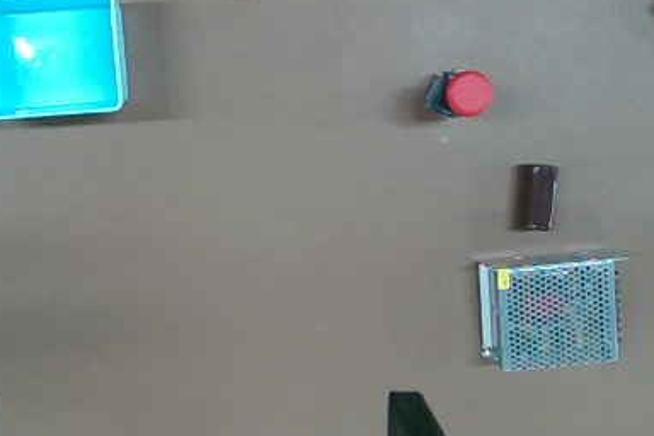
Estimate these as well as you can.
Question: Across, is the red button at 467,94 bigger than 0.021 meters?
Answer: yes

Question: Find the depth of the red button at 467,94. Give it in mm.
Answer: 547 millimeters

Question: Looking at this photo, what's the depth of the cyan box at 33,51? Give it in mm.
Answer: 619 millimeters

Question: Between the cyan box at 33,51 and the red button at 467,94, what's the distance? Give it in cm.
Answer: 39.2 centimeters

